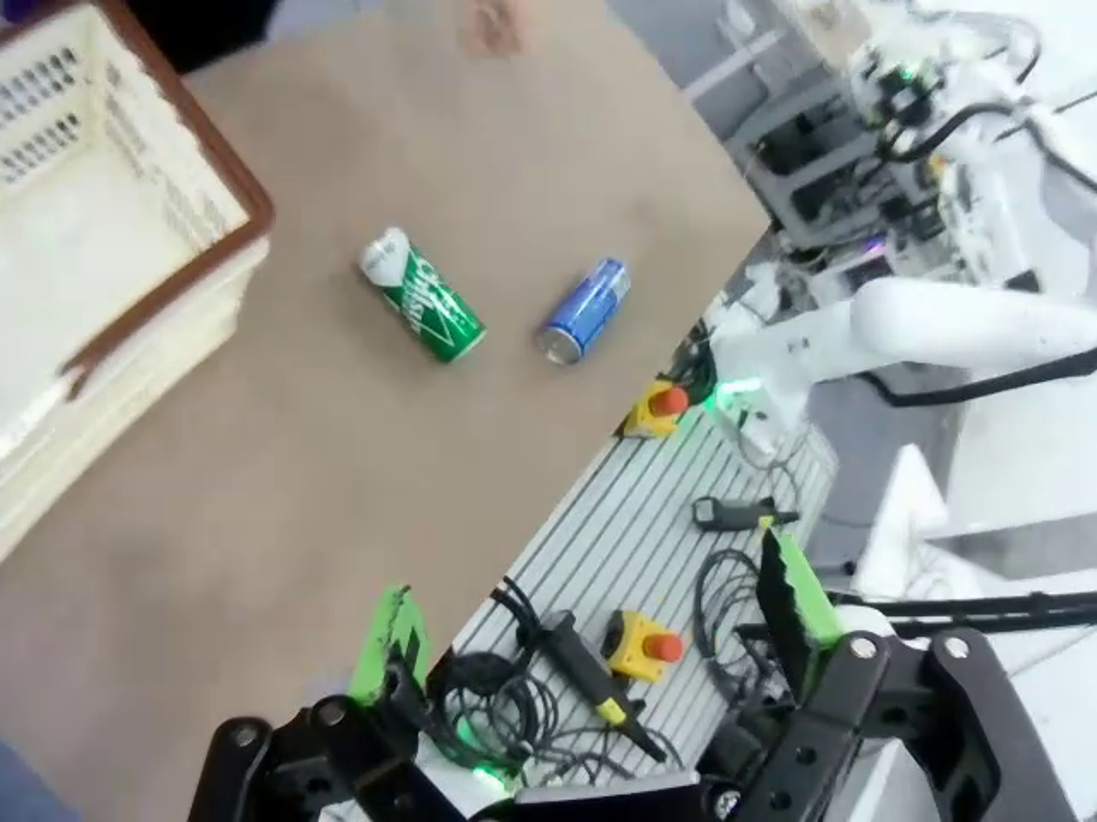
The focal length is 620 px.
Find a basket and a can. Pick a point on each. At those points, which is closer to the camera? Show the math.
Basket: at (134, 221), depth ≈ 43.7 cm
Can: at (439, 317), depth ≈ 54.8 cm
Comparison: 43.7 < 54.8
Closer: basket
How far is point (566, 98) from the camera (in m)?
0.771
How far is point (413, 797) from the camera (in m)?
0.078
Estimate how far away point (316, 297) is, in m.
0.533
